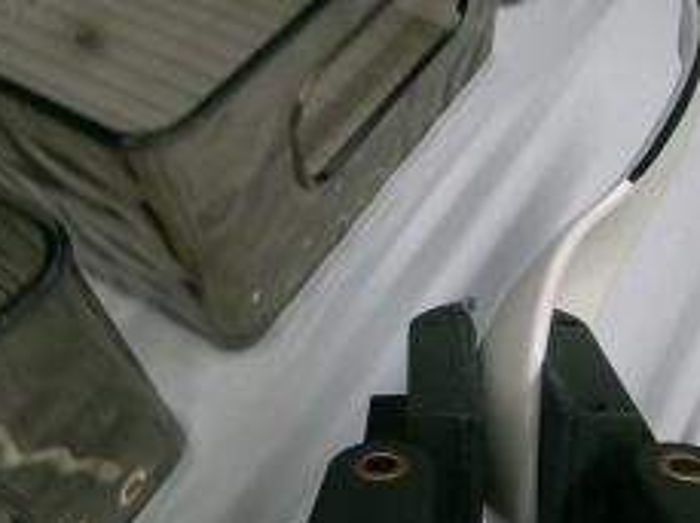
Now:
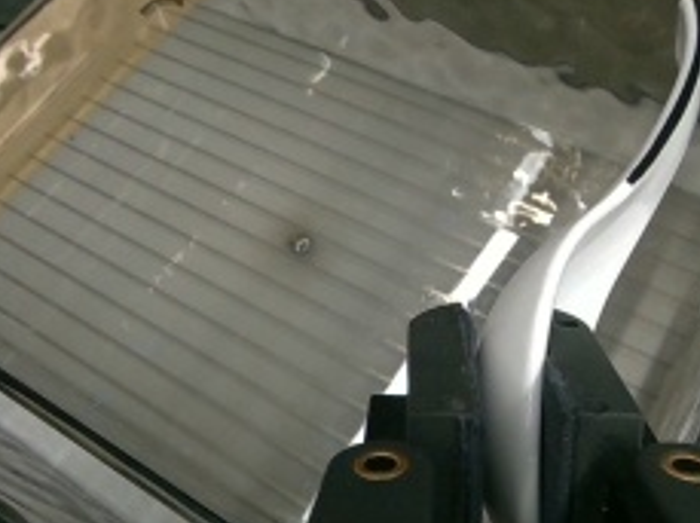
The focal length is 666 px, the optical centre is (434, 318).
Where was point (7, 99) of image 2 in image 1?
out of view
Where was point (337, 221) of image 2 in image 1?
[124, 23]
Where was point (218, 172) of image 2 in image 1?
out of view
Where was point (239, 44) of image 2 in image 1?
out of view
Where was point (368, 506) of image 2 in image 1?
on the gripper
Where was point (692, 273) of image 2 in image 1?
hidden
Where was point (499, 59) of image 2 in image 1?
out of view
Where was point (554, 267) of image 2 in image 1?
on the gripper
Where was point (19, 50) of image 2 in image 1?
out of view
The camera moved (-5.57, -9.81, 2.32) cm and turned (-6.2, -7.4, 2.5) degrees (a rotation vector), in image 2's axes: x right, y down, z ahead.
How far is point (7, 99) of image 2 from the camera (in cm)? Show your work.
Same point in image 1: out of view, so can't triangulate
Depth by eye ≈ 23.6 cm
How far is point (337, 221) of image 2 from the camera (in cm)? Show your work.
Same point in image 1: (124, 23)
Lens distortion: small
Corrected for the turn = (124, 23) rotated by (6.2, 7.4, -2.5) degrees = (196, -37)
Shift in y = -37 - 221 = -258 px
Pixels from centre = -37 - 318 = -355 px
Depth = (focal length × move down - pixels from centre × move ahead) / shift = (666 × (-9.81) - (-355) × 2.32) / (-258) = (-6533.46 - (-823.6)) / (-258) = -5709.86 / (-258) = 22.1 cm
